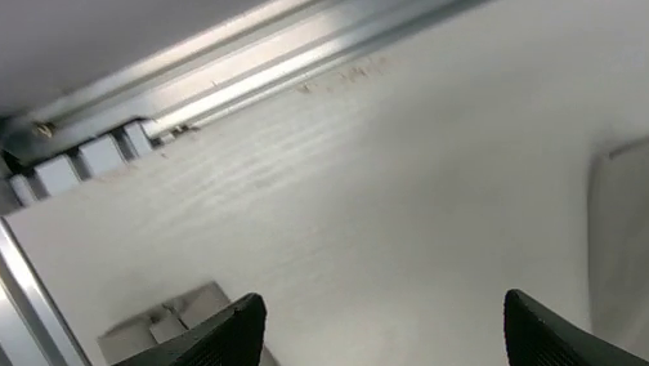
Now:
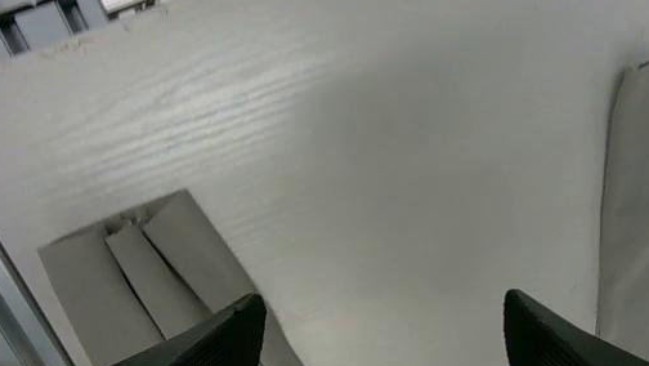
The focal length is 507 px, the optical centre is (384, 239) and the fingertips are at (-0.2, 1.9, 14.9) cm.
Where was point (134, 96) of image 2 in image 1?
[171, 208]
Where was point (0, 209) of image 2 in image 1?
[69, 304]
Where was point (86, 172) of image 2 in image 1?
[135, 272]
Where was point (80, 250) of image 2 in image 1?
[130, 338]
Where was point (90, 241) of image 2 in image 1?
[138, 330]
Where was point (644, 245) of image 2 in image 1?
[634, 315]
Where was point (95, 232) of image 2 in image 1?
[142, 322]
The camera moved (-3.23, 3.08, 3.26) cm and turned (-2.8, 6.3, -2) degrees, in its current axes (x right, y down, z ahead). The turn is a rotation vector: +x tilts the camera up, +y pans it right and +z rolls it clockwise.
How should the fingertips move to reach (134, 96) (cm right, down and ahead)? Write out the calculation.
Match in image 1: (171, 208)
Lens distortion: small
Without the rotation = (171, 208) rotated by (2.8, -6.3, 2) degrees = (102, 172)
Parallax in y = 172 - 96 = 76 px
Pixels from centre = 172 - 239 = -67 px
Depth = (focal length * move down - pixels from centre * move ahead) / parallax = (507 * 3.08 - (-67) * 3.26) / 76 = (1561.56 - (-218.42)) / 76 = 1779.98 / 76 = 23.4 cm
Right of the camera ≈ -11.7 cm
Down from the camera ≈ -6.7 cm
From the fingertips = (right, down, depth) - fingertips = (-11.7, -6.7, 23.4) - (-0.2, 1.9, 14.9) = (-11.5, -8.6, 8.5) cm
Is that point where the fingertips would close? no
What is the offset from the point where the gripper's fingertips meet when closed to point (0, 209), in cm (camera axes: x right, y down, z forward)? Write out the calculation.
Match in image 1: (69, 304)
Lens distortion: small
Without the rotation = (69, 304) rotated by (2.8, -6.3, 2) degrees = (-14, 270)
Parallax in y = 270 - 209 = 61 px
Pixels from centre = 270 - 239 = 31 px
Depth = (focal length * move down - pixels from centre * move ahead) / parallax = (507 * 3.08 - 31 * 3.26) / 61 = (1561.56 - 101.06) / 61 = 1460.5 / 61 = 23.9 cm
Right of the camera ≈ -18.4 cm
Down from the camera ≈ -1.4 cm
From the fingertips = (right, down, depth) - fingertips = (-18.4, -1.4, 23.9) - (-0.2, 1.9, 14.9) = (-18.2, -3.3, 9.0) cm
Is that point where the fingertips would close? no
